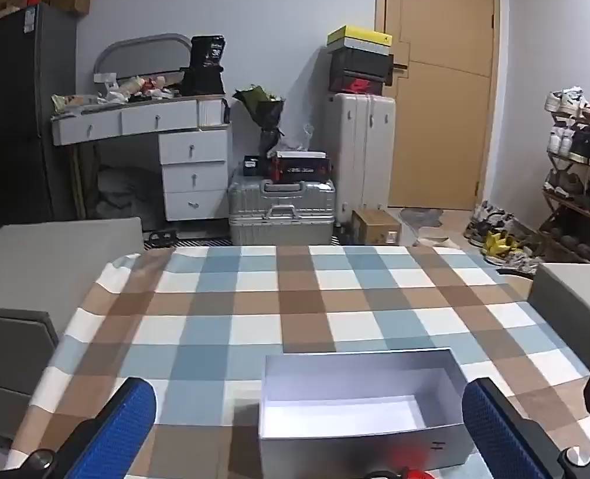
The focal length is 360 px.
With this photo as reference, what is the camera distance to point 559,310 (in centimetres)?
46.9

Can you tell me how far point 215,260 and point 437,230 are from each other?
1.715 meters

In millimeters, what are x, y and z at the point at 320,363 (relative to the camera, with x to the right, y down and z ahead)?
(23, 112, 311)

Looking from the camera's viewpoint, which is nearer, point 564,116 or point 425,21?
point 564,116

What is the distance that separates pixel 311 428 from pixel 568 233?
1698 millimetres

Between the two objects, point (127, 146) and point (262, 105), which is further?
point (127, 146)

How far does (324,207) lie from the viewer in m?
1.603

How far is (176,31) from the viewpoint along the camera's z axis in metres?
1.820

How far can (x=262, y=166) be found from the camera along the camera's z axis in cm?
165.6

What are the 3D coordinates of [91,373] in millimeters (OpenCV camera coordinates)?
(-238, 148, 348)

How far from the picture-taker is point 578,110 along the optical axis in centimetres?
119.1

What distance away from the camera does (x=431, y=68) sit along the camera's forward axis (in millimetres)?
2044

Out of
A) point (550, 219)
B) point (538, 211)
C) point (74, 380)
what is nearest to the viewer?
point (74, 380)

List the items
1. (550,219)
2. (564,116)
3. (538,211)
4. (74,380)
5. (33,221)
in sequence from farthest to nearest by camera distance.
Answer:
(538,211) > (33,221) > (550,219) > (564,116) > (74,380)

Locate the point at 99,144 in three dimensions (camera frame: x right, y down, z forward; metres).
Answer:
(-1.214, -0.619, 1.974)

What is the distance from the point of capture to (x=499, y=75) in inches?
80.74

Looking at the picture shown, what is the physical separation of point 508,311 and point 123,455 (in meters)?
0.558

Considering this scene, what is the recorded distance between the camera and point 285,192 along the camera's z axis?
1.560 meters

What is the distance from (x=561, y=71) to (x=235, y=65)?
1916 millimetres

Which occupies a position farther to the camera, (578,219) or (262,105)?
(262,105)

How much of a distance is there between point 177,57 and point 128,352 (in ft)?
6.374

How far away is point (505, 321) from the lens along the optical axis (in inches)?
18.05

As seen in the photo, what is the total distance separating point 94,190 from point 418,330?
6.542 feet
